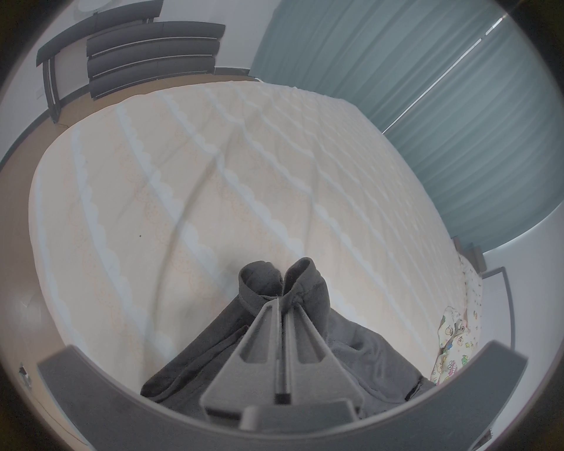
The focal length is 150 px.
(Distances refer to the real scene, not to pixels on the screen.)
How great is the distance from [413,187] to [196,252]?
0.923 metres

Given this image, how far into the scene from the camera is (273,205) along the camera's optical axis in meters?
0.180

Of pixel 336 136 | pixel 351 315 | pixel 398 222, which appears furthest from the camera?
pixel 336 136

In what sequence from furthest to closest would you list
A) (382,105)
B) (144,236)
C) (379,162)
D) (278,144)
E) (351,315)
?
1. (382,105)
2. (379,162)
3. (278,144)
4. (351,315)
5. (144,236)

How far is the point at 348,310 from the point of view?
16.7cm

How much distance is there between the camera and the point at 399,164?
64.9cm

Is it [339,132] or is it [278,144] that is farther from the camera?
[339,132]

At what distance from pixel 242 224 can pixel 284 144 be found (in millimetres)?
172

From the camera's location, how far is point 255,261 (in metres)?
0.144

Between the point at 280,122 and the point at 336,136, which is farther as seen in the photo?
the point at 336,136

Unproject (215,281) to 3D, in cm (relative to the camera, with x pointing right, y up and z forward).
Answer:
(-5.7, -4.8, 12.2)

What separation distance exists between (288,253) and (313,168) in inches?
6.31

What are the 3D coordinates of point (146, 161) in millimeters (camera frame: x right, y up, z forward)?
(-151, 72, 129)

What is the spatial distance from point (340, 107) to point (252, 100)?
23.19 inches

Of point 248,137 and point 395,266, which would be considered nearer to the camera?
point 248,137

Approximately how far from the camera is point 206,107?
0.200m

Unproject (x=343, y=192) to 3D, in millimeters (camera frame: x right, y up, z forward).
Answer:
(111, 60, 257)

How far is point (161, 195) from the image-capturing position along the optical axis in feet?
0.413

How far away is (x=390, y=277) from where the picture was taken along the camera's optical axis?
0.748ft

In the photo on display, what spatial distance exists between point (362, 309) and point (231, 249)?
186mm

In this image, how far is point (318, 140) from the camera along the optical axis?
0.305 meters

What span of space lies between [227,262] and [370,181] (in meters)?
0.367

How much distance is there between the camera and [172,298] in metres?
0.100
